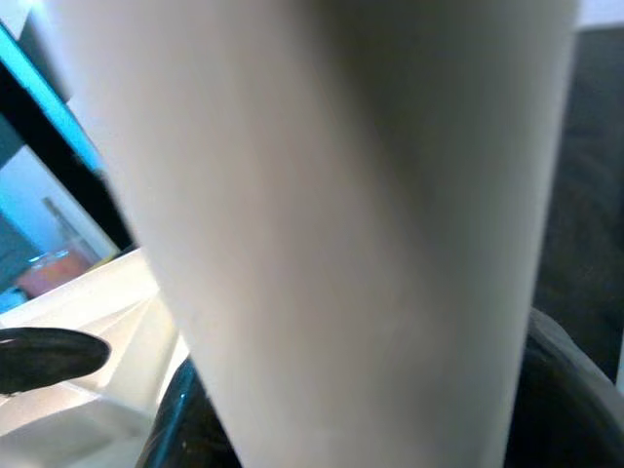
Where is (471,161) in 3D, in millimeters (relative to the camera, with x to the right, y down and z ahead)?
(19, -8, 46)

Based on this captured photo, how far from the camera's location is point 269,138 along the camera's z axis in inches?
1.72

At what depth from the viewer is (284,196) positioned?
0.147 ft

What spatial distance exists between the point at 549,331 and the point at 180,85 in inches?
2.62

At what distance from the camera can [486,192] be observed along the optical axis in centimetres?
4.8

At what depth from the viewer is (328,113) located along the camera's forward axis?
0.04 meters

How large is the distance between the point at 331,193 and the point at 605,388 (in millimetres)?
53

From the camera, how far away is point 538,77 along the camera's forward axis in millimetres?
46

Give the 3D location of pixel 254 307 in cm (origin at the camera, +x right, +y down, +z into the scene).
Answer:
(-0.7, 1.0, 5.0)

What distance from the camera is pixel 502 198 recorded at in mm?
49

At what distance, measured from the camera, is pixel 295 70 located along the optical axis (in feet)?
0.14

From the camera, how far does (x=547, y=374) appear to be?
0.06 meters

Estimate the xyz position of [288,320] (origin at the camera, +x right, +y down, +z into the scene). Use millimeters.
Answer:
(-3, 12, 50)

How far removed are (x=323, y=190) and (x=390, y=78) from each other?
0.045ft

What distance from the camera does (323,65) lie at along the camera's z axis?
0.04 m

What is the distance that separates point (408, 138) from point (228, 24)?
22mm

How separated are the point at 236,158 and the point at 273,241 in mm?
11
